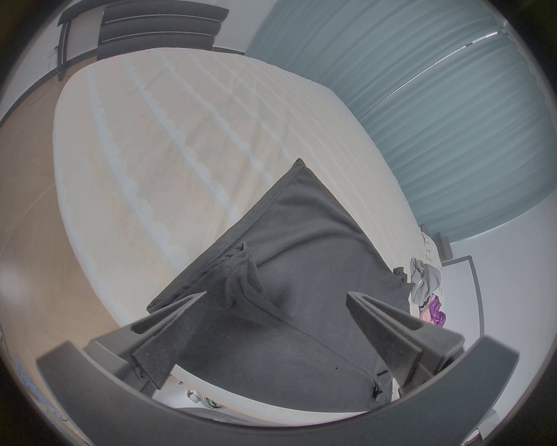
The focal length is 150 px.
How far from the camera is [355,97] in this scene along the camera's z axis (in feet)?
3.467

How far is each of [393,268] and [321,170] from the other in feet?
1.196

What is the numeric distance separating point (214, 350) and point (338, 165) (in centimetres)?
42.8

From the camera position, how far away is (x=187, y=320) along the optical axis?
0.068 m

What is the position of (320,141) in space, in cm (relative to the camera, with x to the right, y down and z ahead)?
(10.9, -21.1, 35.4)

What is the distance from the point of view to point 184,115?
165mm

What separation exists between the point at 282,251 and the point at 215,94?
29.6 cm

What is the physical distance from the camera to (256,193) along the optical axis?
19.4 centimetres

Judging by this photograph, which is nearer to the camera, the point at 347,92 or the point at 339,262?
the point at 339,262

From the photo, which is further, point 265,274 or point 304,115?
point 304,115

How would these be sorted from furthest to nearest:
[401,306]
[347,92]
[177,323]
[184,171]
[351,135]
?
[347,92], [351,135], [401,306], [184,171], [177,323]

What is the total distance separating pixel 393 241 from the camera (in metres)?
0.449

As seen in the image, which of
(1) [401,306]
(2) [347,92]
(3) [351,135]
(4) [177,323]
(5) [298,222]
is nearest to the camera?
(4) [177,323]

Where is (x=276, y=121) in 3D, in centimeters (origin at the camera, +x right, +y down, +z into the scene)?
(-0.3, -21.2, 27.7)

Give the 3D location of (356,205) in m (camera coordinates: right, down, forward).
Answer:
(0.195, -0.045, 0.349)

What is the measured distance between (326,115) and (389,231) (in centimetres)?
48.2

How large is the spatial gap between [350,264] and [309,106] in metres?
0.496

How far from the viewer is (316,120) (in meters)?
0.401

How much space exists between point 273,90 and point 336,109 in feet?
1.639

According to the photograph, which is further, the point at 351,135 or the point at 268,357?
the point at 351,135

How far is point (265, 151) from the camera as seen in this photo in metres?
0.227

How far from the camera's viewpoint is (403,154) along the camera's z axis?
1.076m

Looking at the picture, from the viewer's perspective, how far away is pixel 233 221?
16.5 centimetres
